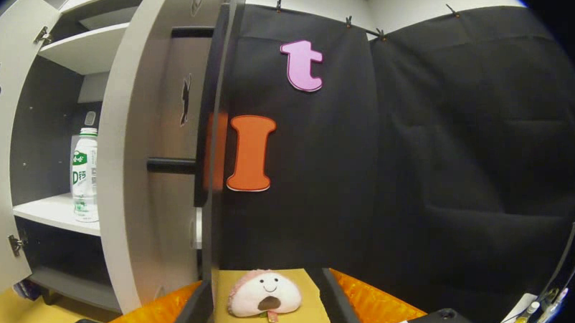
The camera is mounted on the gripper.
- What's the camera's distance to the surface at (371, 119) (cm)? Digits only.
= 106.3
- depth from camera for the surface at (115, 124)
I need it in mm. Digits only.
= 88
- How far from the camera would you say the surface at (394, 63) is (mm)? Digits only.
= 1003
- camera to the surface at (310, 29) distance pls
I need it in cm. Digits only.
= 103.2
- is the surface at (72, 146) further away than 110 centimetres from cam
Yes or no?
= no
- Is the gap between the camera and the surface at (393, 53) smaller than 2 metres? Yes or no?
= yes
